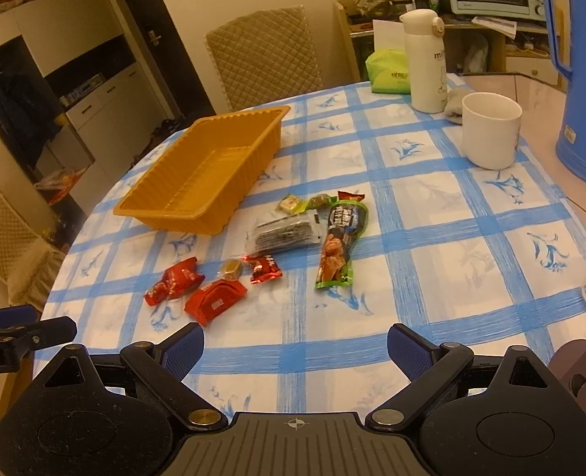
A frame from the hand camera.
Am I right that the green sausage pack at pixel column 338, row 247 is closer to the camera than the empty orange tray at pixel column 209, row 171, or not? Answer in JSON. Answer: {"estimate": true}
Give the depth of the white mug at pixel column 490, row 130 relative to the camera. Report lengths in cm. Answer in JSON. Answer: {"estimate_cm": 30.5}
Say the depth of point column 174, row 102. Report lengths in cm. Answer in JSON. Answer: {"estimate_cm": 305.0}
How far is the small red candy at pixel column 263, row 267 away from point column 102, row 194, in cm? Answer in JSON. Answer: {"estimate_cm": 237.9}
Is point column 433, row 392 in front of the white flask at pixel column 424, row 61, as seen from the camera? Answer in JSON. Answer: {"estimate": true}
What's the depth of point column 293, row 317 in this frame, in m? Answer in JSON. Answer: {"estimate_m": 0.298}
